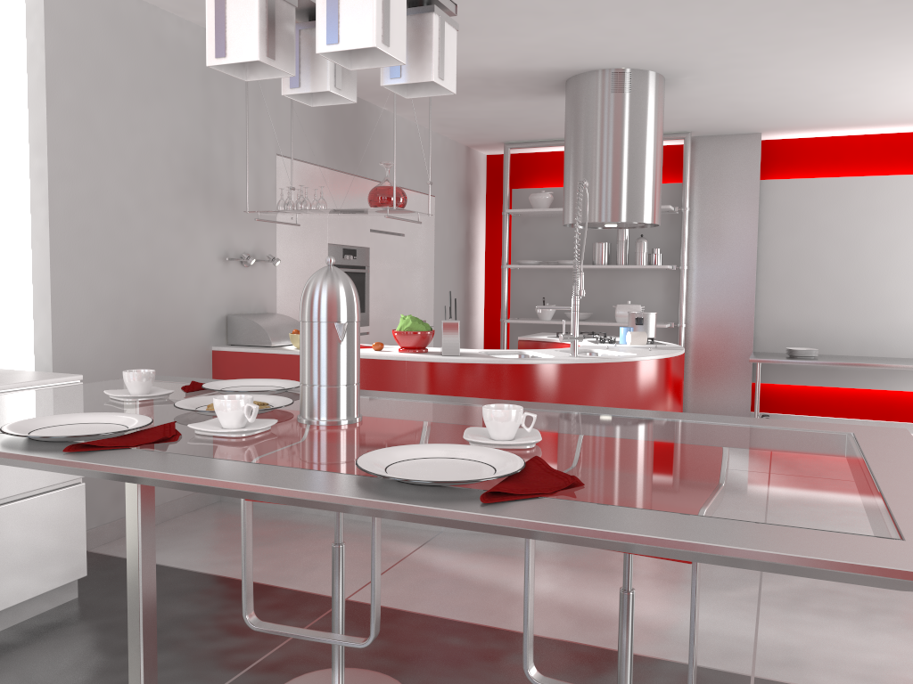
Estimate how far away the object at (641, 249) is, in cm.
695.2
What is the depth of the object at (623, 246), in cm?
706.2
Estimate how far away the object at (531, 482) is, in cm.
95.7
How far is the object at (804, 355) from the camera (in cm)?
651.9
